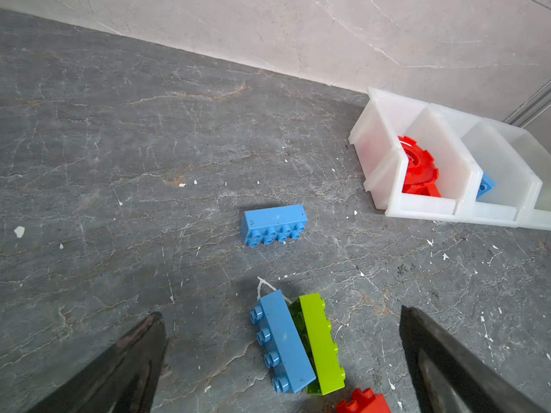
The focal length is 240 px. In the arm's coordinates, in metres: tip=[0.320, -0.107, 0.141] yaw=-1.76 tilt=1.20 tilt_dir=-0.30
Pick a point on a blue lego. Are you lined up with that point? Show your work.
Blue lego: pixel (285, 357)
Going straight down, the gripper lands at: (239, 373)
Offset right in the image ≈ 0.028 m
Offset up in the image ≈ 0.006 m
Image right, in the arm's axes = (cos(yaw), sin(yaw)) = (cos(-1.76), sin(-1.76)) = (-0.188, -0.982)
Image up, in the arm's axes = (-sin(yaw), cos(yaw)) = (0.982, -0.188)
Move = offset right × image right + offset up × image up = 0.028 × (-0.188, -0.982) + 0.006 × (0.982, -0.188) = (0.001, -0.029) m
Target = tip + move = (0.320, -0.107) + (0.001, -0.029) = (0.321, -0.136) m
Distance to move = √(0.001² + (-0.029)²) = 0.029 m
Lined up (within 0.02 m)? 0.029 ≥ 0.02, so no
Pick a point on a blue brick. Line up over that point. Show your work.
Blue brick: pixel (487, 185)
Going straight down, the gripper lands at: (239, 373)
Offset right in the image ≈ 0.323 m
Offset up in the image ≈ 0.211 m
Image right, in the arm's axes = (cos(yaw), sin(yaw)) = (cos(-1.76), sin(-1.76)) = (-0.188, -0.982)
Image up, in the arm's axes = (-sin(yaw), cos(yaw)) = (0.982, -0.188)
Move = offset right × image right + offset up × image up = 0.323 × (-0.188, -0.982) + 0.211 × (0.982, -0.188) = (0.146, -0.357) m
Target = tip + move = (0.320, -0.107) + (0.146, -0.357) = (0.466, -0.464) m
Distance to move = √(0.146² + (-0.357)²) = 0.386 m
Lined up before the move (within 0.02 m)? 0.386 ≥ 0.02, so no
